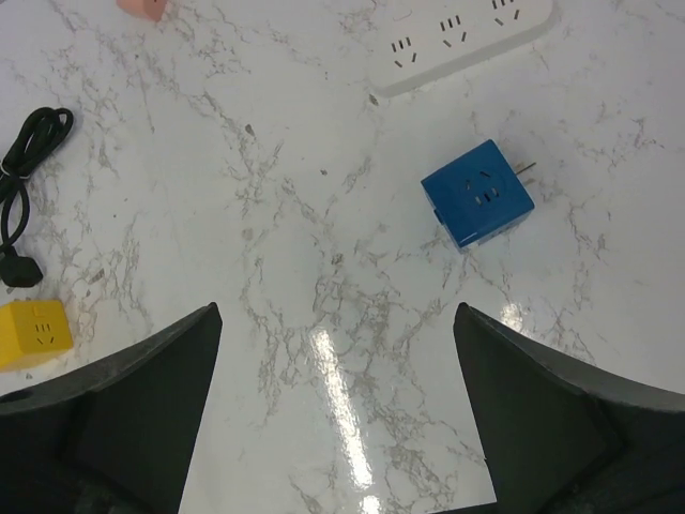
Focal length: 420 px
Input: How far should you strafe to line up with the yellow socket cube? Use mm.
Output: 317 millimetres left
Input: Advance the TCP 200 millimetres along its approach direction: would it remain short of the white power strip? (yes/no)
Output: yes
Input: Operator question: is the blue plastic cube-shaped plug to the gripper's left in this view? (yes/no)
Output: no
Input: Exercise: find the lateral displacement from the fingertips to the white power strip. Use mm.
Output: 79 millimetres right
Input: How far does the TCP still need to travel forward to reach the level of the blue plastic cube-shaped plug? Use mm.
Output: 142 millimetres
